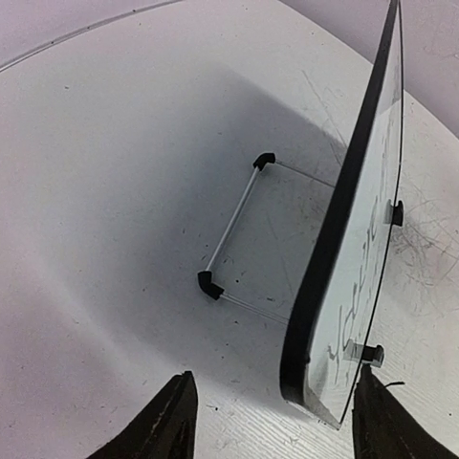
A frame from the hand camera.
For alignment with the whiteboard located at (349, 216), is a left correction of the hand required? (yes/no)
no
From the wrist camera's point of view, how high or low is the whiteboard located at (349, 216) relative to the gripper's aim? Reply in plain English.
Should be 5.3 cm up.
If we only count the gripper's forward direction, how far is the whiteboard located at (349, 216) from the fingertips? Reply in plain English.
Approximately 1.3 cm.
